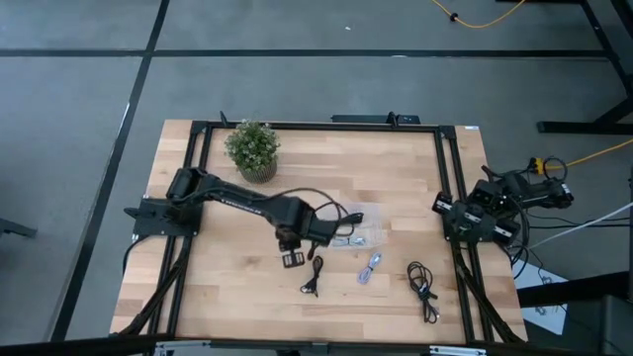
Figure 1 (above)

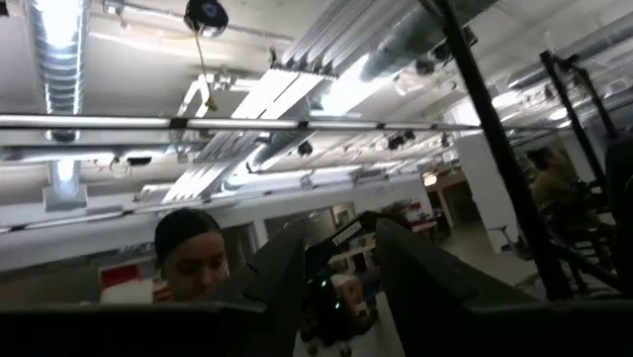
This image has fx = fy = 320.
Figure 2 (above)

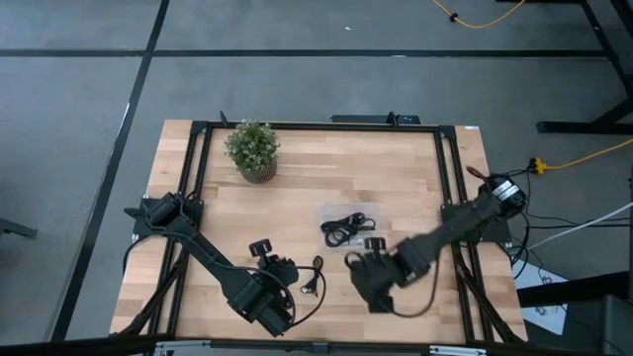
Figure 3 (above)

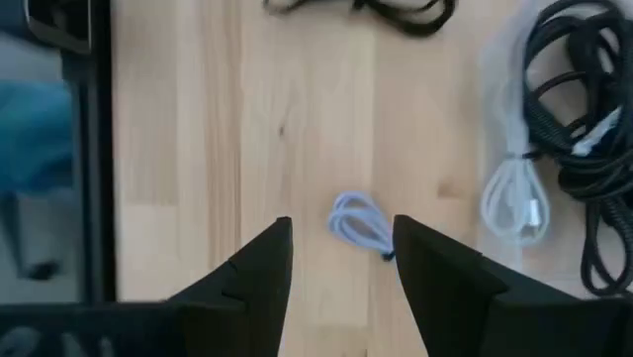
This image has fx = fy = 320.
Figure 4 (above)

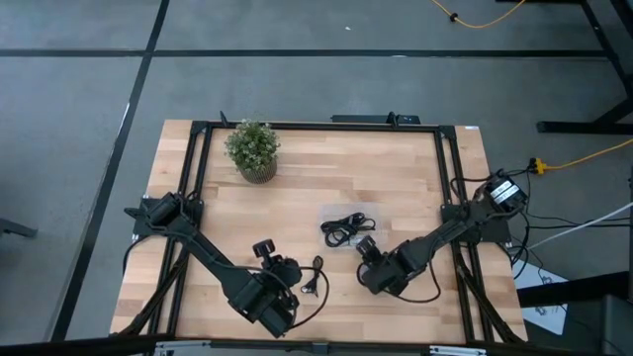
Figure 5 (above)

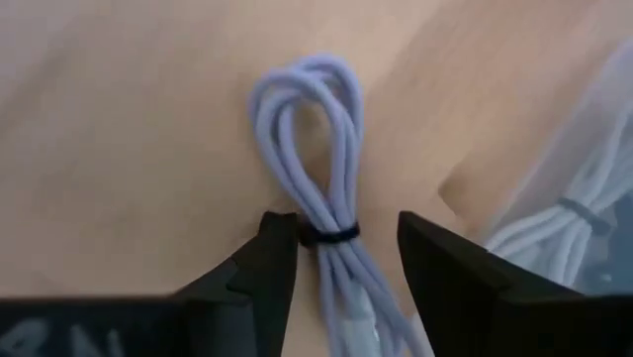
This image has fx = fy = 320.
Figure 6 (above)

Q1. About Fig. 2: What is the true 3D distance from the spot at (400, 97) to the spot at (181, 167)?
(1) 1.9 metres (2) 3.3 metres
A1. 2

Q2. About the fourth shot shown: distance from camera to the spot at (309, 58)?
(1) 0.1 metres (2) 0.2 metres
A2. 2

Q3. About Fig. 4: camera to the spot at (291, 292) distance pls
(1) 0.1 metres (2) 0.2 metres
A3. 2

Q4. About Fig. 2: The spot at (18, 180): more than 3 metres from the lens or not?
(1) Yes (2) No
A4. 1

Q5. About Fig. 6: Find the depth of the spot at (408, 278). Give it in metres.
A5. 0.1 metres.

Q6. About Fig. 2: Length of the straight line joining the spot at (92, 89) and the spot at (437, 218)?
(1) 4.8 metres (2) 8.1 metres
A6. 1

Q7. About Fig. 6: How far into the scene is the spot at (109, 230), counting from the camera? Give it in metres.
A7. 0.1 metres.

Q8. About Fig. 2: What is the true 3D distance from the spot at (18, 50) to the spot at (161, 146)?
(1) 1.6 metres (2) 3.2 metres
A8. 1

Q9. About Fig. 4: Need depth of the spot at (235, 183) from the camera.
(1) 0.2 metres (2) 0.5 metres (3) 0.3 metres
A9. 1

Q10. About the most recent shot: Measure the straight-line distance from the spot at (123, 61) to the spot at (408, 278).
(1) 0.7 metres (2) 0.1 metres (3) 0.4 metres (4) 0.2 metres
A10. 2

